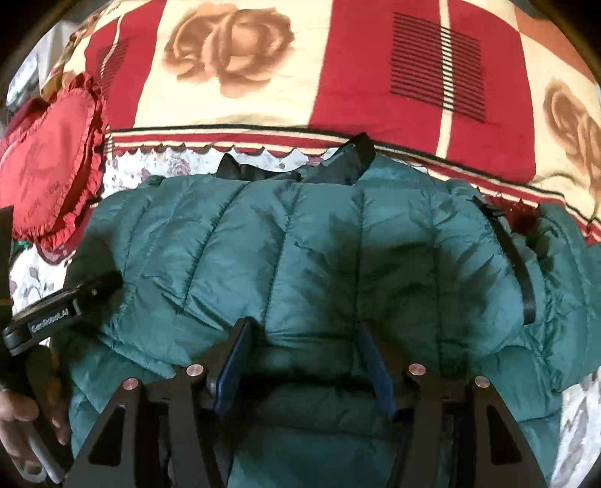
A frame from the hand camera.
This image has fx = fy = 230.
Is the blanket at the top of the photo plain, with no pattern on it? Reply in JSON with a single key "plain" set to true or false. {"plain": false}
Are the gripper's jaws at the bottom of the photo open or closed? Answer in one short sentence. The gripper's jaws are open.
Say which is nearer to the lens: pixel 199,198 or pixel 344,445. pixel 344,445
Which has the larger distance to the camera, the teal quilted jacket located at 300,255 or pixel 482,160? pixel 482,160
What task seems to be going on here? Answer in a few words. Folding a padded garment on a bed.
